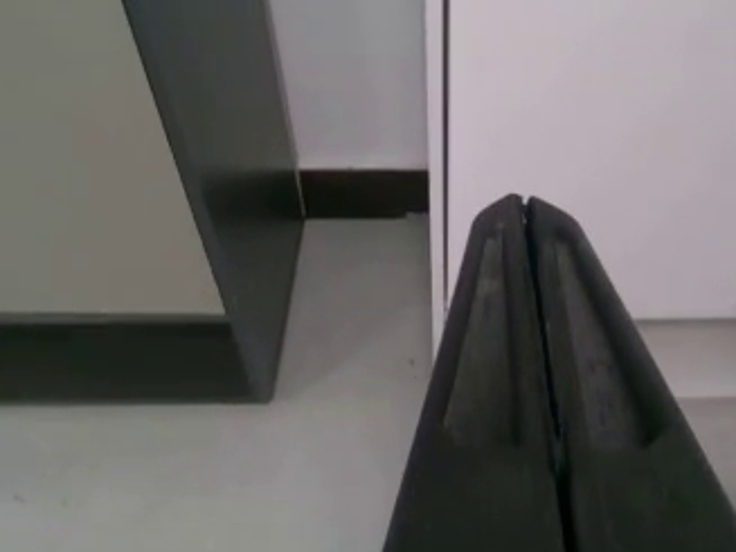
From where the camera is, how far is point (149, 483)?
0.615m

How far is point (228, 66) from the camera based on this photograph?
0.521 meters

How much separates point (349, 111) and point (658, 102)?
363 millimetres

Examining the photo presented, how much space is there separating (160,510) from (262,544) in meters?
0.086

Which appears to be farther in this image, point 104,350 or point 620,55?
point 104,350

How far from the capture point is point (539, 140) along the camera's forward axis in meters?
0.414

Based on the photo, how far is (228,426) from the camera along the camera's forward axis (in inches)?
25.30

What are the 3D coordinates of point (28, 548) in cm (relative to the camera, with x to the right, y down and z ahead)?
(-24.9, 20.2, 59.0)

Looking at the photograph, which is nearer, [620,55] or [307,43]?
[620,55]

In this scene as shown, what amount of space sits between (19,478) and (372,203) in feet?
1.300

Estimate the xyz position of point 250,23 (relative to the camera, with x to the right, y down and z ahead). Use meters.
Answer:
(-0.088, -0.195, 0.578)

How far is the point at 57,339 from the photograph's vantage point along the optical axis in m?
0.676

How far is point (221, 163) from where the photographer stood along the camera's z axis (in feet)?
1.679

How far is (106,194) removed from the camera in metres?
0.474

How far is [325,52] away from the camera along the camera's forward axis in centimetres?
65.8

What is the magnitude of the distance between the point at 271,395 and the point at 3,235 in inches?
9.60

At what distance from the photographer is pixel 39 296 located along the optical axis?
1.805 ft

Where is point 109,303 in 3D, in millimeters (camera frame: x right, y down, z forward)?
(-181, 19, 552)

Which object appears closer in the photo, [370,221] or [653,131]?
[653,131]

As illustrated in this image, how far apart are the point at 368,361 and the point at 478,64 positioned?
355mm

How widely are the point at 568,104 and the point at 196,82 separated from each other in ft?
0.734
